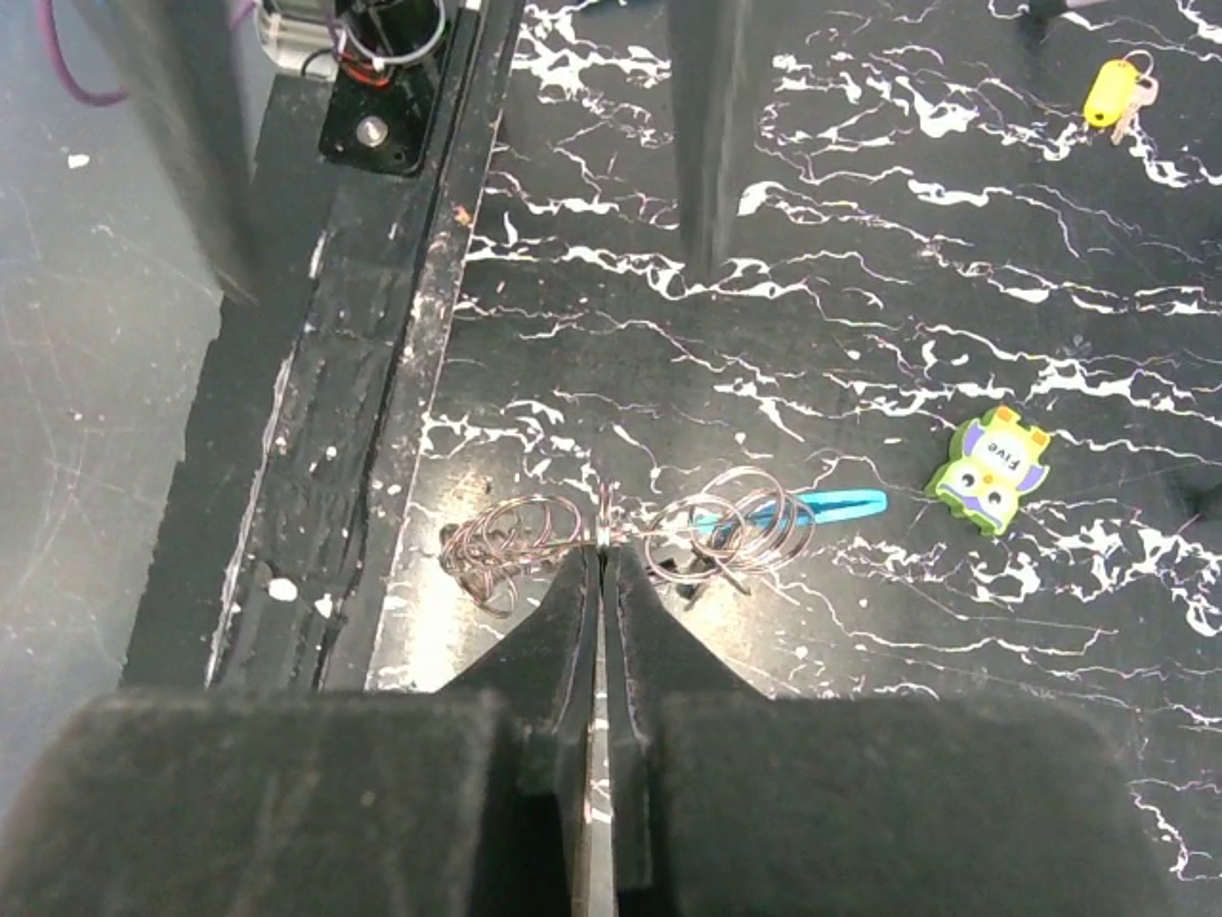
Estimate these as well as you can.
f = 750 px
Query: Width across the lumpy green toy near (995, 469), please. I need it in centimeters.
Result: 5.3 centimeters
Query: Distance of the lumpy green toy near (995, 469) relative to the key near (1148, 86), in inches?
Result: 11.3 inches
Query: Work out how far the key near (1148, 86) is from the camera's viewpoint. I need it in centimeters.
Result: 49.4 centimeters
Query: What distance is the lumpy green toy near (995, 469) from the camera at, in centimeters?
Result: 44.9 centimeters
